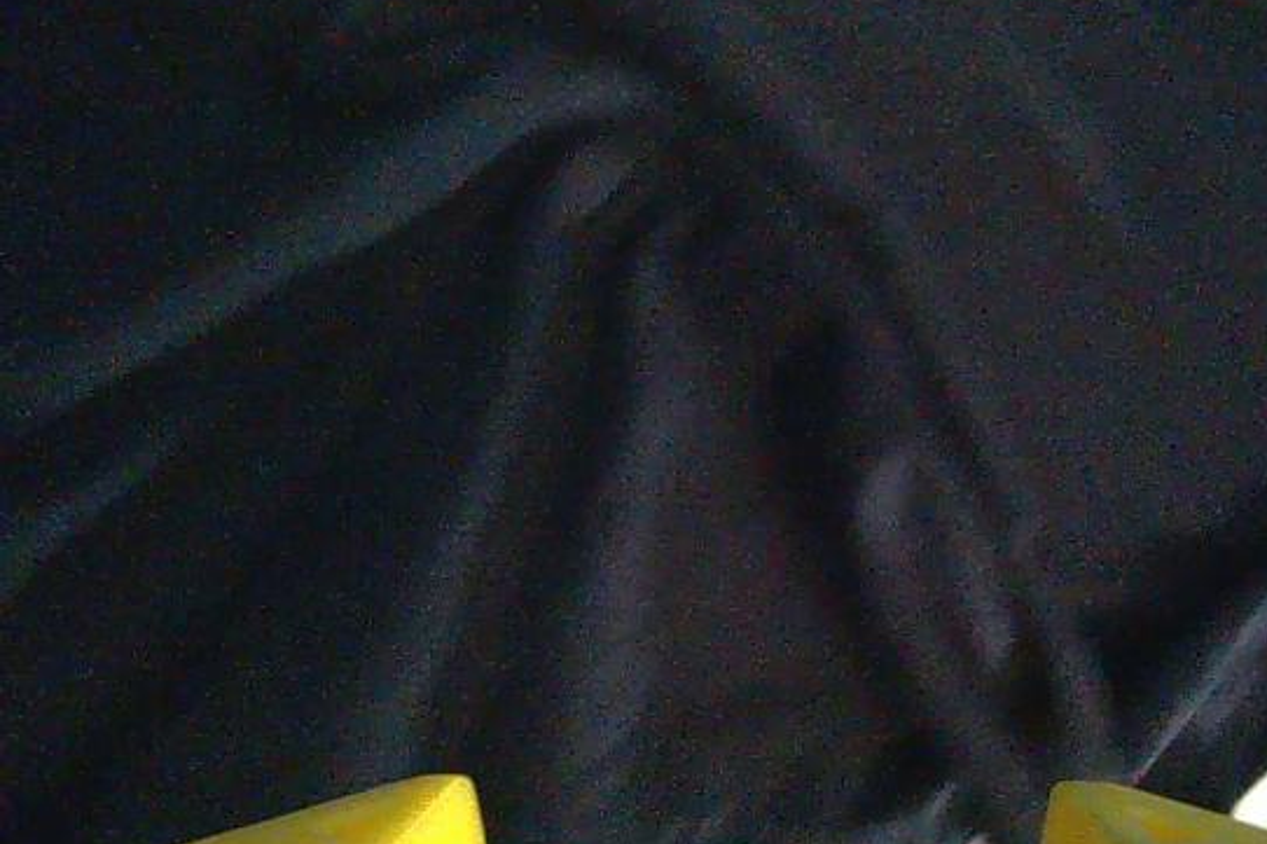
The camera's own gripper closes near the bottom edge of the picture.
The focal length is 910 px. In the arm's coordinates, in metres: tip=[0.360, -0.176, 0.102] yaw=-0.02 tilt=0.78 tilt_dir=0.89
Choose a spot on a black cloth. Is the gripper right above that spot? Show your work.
Black cloth: at (772, 400)
Where the gripper would land: (520, 726)
Error right in the picture ~ 0.055 m
Error up in the picture ~ 0.067 m
Picture right, in the arm's axes = (cos(yaw), sin(yaw)) = (cos(-0.02), sin(-0.02)) = (1.000, -0.020)
Picture up, in the arm's axes = (-sin(yaw), cos(yaw)) = (0.020, 1.000)
Move = error right * picture right + error up * picture up = 0.055 * (1.000, -0.020) + 0.067 * (0.020, 1.000) = (0.056, 0.066) m
Goal = tip + move = (0.360, -0.176) + (0.056, 0.066) = (0.416, -0.110) m
Length of the move = sqrt(0.056**2 + 0.066**2) = 0.087 m
Lined up (within 0.02 m)? 0.087 >= 0.02, so no
